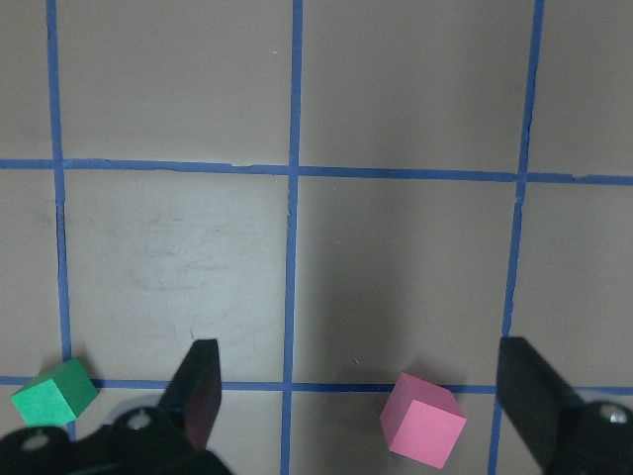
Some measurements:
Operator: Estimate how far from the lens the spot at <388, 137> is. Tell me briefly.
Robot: Close to 47.2 centimetres.
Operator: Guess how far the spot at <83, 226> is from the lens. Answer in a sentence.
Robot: I'd say 47.6 centimetres.
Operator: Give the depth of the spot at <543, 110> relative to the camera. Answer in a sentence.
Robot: It's about 47.2 centimetres away.
